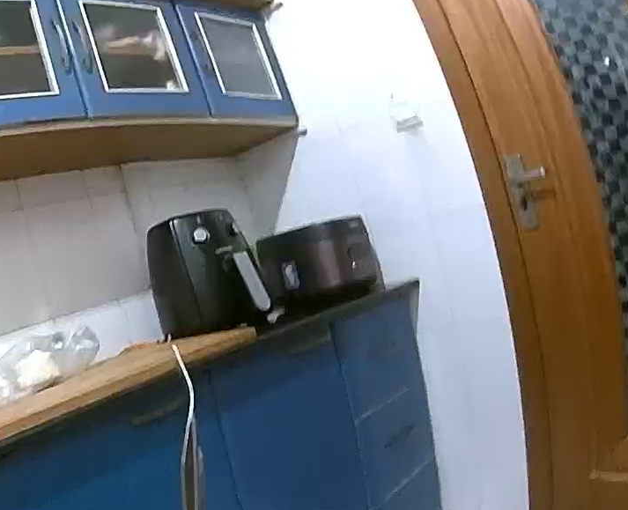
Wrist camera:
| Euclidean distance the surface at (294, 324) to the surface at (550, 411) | 76 cm. |
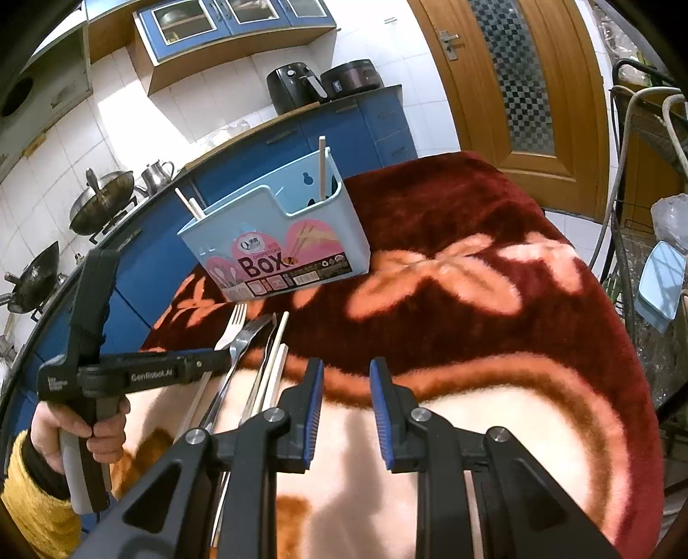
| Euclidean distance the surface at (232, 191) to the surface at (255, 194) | 67 cm. |
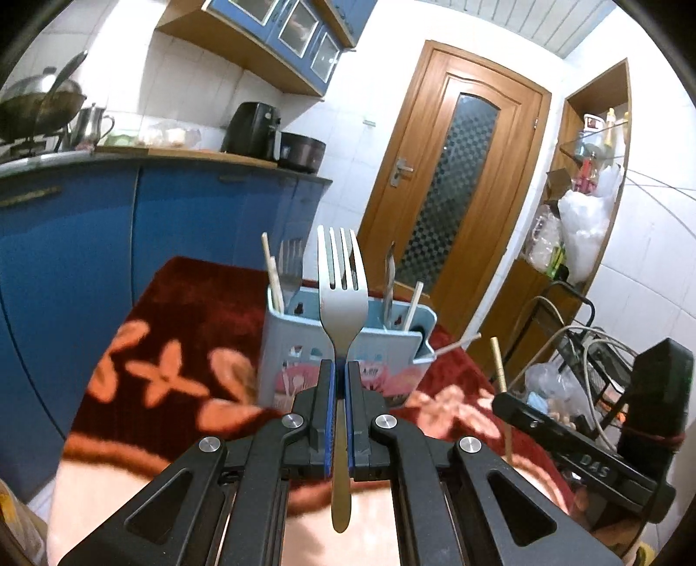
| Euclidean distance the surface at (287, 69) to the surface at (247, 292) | 123 cm. |
